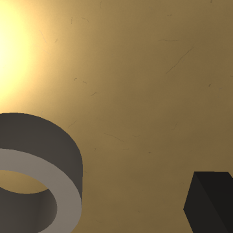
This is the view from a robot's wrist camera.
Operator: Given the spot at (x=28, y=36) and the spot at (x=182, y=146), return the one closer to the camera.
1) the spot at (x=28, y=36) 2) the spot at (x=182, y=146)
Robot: 1)
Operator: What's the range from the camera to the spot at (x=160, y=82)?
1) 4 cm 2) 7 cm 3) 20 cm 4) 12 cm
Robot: 3)
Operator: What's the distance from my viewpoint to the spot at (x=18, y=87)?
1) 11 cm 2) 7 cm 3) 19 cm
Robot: 3)
